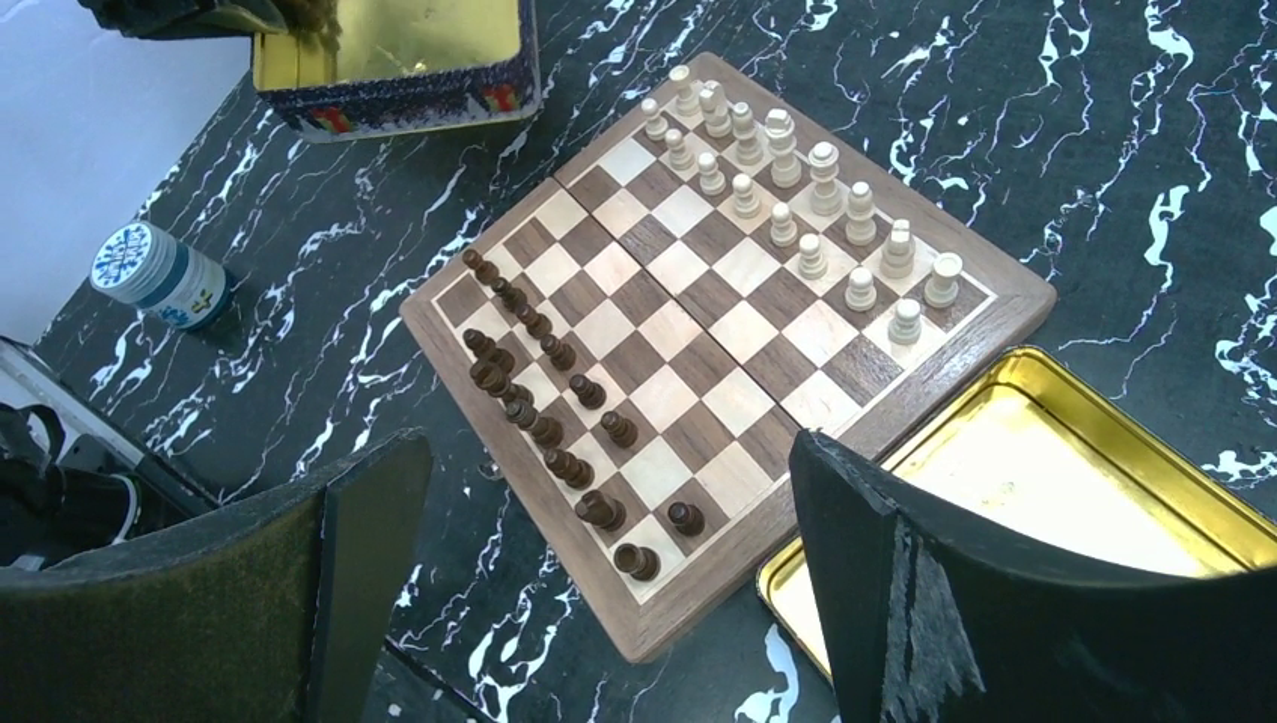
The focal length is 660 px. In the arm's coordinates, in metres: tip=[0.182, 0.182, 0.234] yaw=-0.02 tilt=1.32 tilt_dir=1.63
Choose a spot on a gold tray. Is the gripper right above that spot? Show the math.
Gold tray: at (1030, 452)
Spot straight below the gripper: (749, 563)
Offset right in the image ≈ 0.139 m
Offset up in the image ≈ 0.047 m
Image right, in the arm's axes = (cos(yaw), sin(yaw)) = (cos(-0.02), sin(-0.02)) = (1.000, -0.020)
Image up, in the arm's axes = (-sin(yaw), cos(yaw)) = (0.020, 1.000)
Move = offset right · image right + offset up · image up = 0.139 · (1.000, -0.020) + 0.047 · (0.020, 1.000) = (0.140, 0.044) m
Goal = tip + move = (0.182, 0.182) + (0.140, 0.044) = (0.322, 0.226) m
Length of the move = √(0.140² + 0.044²) = 0.147 m
Lined up (within 0.02 m)? 0.147 ≥ 0.02, so no
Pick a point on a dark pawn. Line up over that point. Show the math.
Dark pawn: at (636, 561)
Spot straight below the gripper: (749, 563)
Offset right in the image ≈ -0.049 m
Offset up in the image ≈ 0.000 m
Image right, in the arm's axes = (cos(yaw), sin(yaw)) = (cos(-0.02), sin(-0.02)) = (1.000, -0.020)
Image up, in the arm's axes = (-sin(yaw), cos(yaw)) = (0.020, 1.000)
Move = offset right · image right + offset up · image up = -0.049 · (1.000, -0.020) + 0.000 · (0.020, 1.000) = (-0.049, 0.001) m
Goal = tip + move = (0.182, 0.182) + (-0.049, 0.001) = (0.133, 0.183) m
Length of the move = √((-0.049)² + 0.001²) = 0.049 m
Lined up before the move (within 0.02 m)? 0.049 ≥ 0.02, so no
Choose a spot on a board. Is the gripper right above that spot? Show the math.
Board: at (729, 353)
Spot straight below the gripper: (749, 563)
Offset right in the image ≈ -0.002 m
Offset up in the image ≈ 0.114 m
Image right, in the arm's axes = (cos(yaw), sin(yaw)) = (cos(-0.02), sin(-0.02)) = (1.000, -0.020)
Image up, in the arm's axes = (-sin(yaw), cos(yaw)) = (0.020, 1.000)
Move = offset right · image right + offset up · image up = -0.002 · (1.000, -0.020) + 0.114 · (0.020, 1.000) = (0.000, 0.114) m
Goal = tip + move = (0.182, 0.182) + (0.000, 0.114) = (0.182, 0.296) m
Length of the move = √(0.000² + 0.114²) = 0.114 m
Lined up (within 0.02 m)? 0.114 ≥ 0.02, so no
